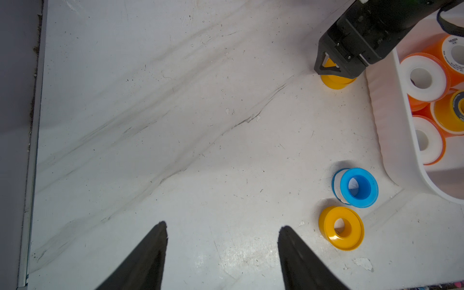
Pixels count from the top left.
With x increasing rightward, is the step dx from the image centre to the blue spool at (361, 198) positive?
yes
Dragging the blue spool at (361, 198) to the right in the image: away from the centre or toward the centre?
away from the centre
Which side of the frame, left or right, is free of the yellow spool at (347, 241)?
left
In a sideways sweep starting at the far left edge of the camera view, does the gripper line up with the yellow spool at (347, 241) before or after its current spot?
after
